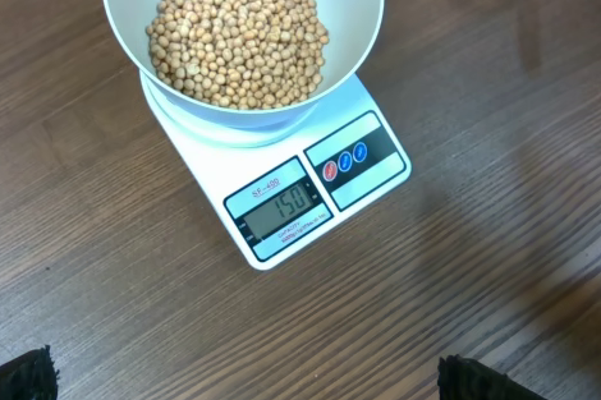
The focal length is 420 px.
> Report the horizontal and vertical correction that brings the gripper in line with the white bowl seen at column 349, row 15.
right: 0.062 metres, then up: 0.078 metres
> which way to nudge the arm for the white scale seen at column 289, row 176, left or right
right
> Estimate how far from the lens the white scale is.
0.314 metres
> How far ahead of the fingertips, in the direction they point, is the white bowl?
0.244 metres
